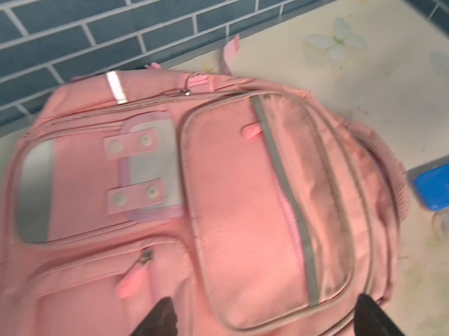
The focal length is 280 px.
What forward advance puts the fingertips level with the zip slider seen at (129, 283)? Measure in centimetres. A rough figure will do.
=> 12
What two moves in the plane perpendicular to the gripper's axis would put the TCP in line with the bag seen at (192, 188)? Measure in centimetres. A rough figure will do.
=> left by 8, down by 9
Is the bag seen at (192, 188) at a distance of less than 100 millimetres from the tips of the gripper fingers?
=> nope
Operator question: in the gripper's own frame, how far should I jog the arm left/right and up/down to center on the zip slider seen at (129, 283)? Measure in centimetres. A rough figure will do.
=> left by 12, down by 14
